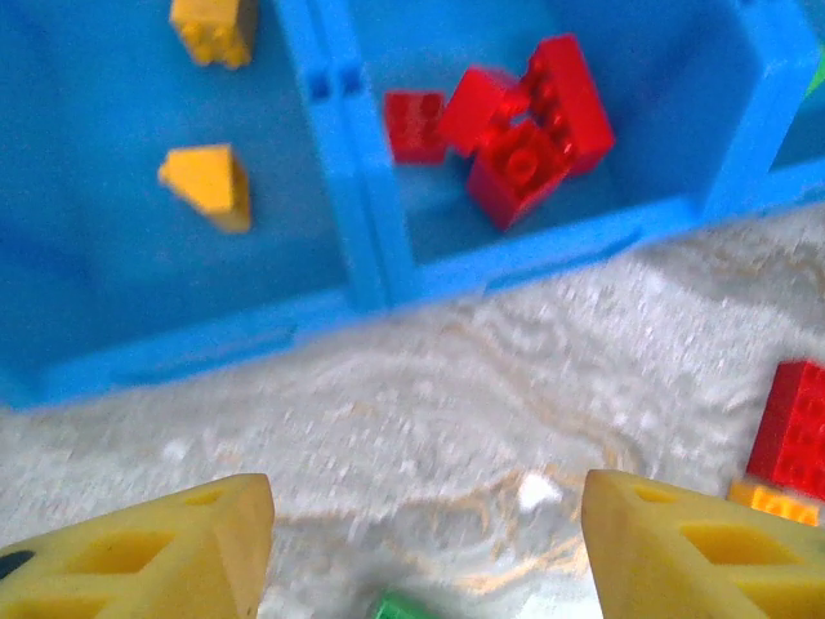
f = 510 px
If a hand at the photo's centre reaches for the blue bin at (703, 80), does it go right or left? right
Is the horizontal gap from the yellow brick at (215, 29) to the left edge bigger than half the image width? no
